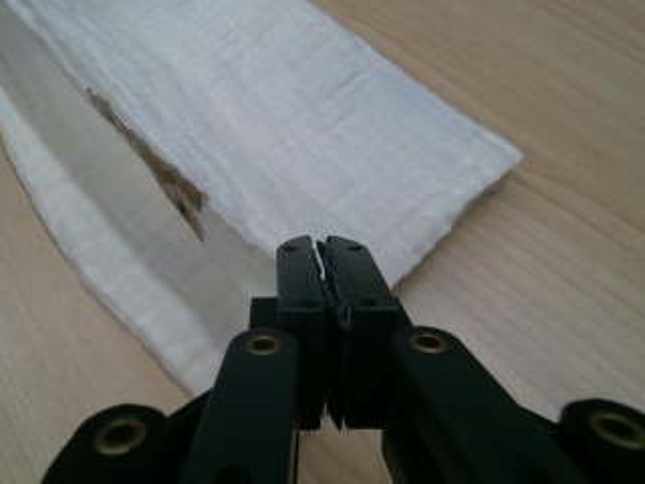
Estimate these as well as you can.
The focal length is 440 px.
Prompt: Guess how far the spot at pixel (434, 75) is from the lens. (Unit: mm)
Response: 207 mm

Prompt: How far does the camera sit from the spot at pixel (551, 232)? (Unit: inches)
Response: 6.7 in

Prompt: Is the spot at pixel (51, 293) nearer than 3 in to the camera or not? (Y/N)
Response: N

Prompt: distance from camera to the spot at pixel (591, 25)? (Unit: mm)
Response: 229 mm

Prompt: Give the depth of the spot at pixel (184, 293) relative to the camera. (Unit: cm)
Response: 14.9 cm

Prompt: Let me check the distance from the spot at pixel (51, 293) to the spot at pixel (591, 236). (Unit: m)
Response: 0.197 m

